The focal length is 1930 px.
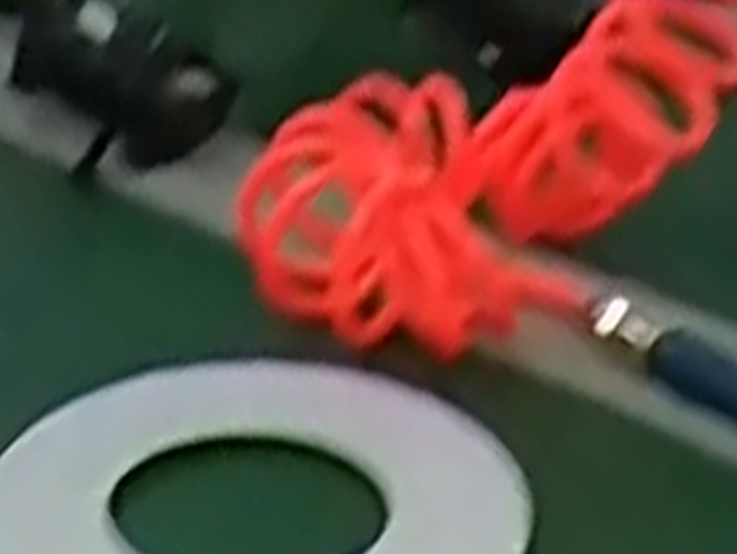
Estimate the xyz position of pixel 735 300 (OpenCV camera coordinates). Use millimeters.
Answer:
(191, 13, 1035)

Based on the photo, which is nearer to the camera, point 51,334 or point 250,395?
point 250,395

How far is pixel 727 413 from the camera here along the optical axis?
72.9 centimetres

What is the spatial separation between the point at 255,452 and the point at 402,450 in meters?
0.05

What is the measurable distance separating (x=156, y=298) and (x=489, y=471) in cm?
33.8

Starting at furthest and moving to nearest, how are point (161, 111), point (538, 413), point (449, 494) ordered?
1. point (161, 111)
2. point (538, 413)
3. point (449, 494)

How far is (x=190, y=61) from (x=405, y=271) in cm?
23.4

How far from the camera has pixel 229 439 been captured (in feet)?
2.29

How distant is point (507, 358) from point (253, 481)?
13.6 centimetres

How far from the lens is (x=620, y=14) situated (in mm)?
794

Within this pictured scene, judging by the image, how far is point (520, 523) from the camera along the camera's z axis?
67.2 cm

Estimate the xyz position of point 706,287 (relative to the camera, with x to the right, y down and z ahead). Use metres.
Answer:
(0.176, 0.006, 1.033)

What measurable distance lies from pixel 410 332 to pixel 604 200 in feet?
0.40

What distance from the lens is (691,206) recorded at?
1014 mm

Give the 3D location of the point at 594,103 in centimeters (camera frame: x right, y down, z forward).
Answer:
(9.4, -7.3, 83.0)

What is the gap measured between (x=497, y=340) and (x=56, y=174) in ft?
0.85

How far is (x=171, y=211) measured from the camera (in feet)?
3.12

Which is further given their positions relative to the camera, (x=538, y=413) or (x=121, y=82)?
(x=121, y=82)

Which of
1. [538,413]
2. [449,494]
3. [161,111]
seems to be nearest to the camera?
[449,494]

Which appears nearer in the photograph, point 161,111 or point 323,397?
point 323,397

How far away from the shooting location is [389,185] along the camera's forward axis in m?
0.78

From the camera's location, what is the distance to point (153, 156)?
3.063ft

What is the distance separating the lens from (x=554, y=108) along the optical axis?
839mm
